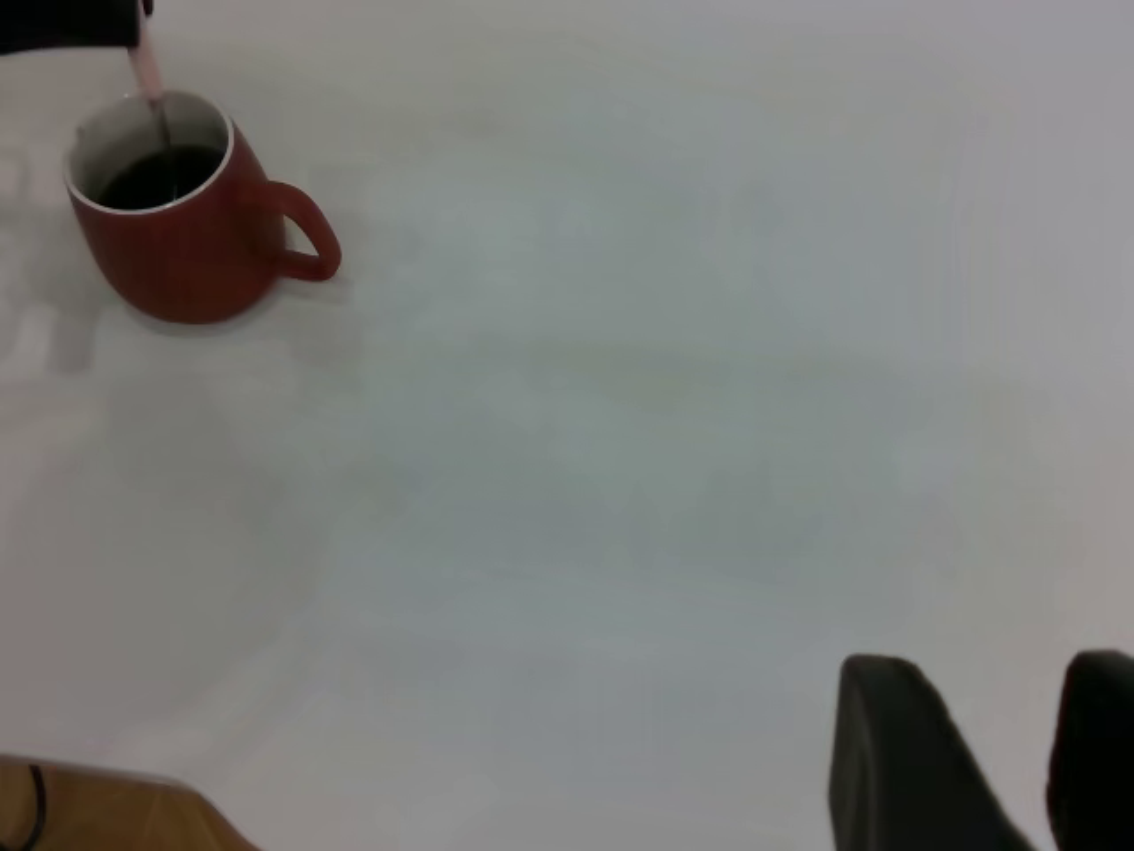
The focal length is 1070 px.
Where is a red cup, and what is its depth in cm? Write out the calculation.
Location: (195, 257)
Edges: (87, 244), (263, 173)
Size in pixels = sqrt((263 - 87)^2 + (244 - 173)^2) = 190 px
True size ≈ 9.3 cm
Distance from the camera = focal length * true size / size in pixels = 1070 * 9.3 / 190 = 52.4 cm
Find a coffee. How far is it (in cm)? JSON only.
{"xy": [170, 172], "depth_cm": 55.4}
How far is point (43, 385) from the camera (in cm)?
55.6
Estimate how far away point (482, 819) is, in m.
0.452
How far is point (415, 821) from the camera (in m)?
0.452
